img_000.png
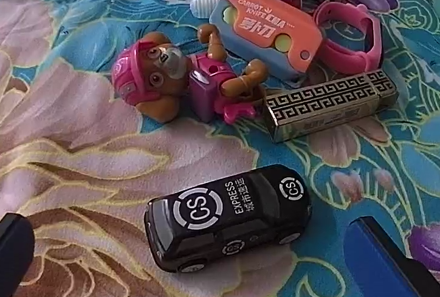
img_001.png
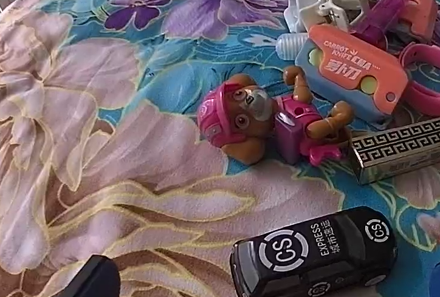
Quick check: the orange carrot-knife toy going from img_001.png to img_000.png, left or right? left
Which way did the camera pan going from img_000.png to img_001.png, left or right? left
